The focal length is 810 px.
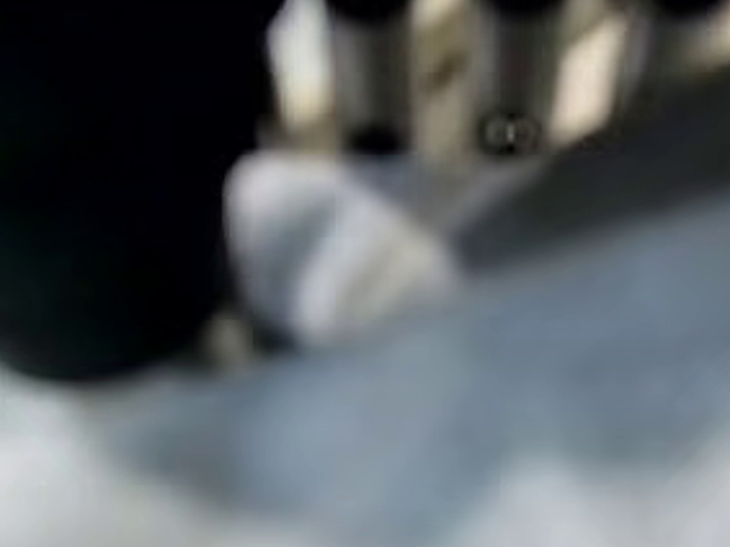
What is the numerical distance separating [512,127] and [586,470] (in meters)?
0.060

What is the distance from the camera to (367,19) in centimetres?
11.8

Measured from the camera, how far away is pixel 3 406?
130mm

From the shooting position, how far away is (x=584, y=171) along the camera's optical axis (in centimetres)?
12.6

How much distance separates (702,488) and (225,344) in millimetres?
66

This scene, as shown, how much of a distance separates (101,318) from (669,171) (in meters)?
0.082

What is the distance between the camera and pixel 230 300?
110mm

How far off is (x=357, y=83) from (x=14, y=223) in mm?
65

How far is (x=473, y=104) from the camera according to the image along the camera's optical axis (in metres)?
0.138

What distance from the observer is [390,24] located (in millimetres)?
119

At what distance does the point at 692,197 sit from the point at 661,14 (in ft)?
0.085

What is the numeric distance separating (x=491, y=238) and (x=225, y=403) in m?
0.046

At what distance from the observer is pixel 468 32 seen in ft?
0.414

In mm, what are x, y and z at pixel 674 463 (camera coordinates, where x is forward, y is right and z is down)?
(91, 36, 22)

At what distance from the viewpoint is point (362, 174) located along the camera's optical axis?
0.138 meters

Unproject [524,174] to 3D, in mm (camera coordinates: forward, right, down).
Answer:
(132, 26, -16)

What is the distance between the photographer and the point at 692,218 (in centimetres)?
11.1

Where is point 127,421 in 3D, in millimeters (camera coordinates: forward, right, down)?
(114, -32, 20)
